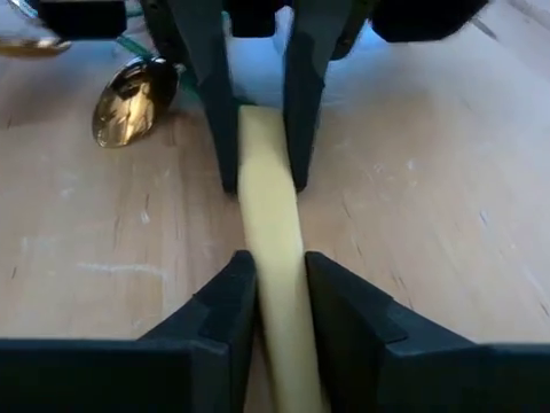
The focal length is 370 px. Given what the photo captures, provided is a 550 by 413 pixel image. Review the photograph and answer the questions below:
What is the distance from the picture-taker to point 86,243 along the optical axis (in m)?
0.105

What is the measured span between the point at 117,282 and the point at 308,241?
0.180ft

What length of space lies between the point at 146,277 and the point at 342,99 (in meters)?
0.106

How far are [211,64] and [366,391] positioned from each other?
0.304 feet

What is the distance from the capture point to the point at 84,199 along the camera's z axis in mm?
116

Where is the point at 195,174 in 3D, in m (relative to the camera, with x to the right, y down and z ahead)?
(-0.028, -0.011, 0.126)

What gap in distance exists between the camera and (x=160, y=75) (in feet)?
0.491

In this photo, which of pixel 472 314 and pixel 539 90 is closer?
pixel 472 314

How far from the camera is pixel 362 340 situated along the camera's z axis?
0.223 ft

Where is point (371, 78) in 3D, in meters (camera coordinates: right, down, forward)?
(0.041, -0.055, 0.165)

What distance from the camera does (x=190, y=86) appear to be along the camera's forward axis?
153 millimetres

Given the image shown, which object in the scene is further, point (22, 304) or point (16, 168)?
point (16, 168)

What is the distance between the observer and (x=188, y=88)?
0.154 meters

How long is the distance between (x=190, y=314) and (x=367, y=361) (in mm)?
33

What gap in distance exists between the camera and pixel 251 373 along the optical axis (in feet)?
0.281

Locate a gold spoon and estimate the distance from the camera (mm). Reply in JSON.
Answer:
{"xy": [132, 101], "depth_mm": 143}

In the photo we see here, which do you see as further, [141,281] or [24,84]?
[24,84]

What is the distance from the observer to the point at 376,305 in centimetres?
7.4
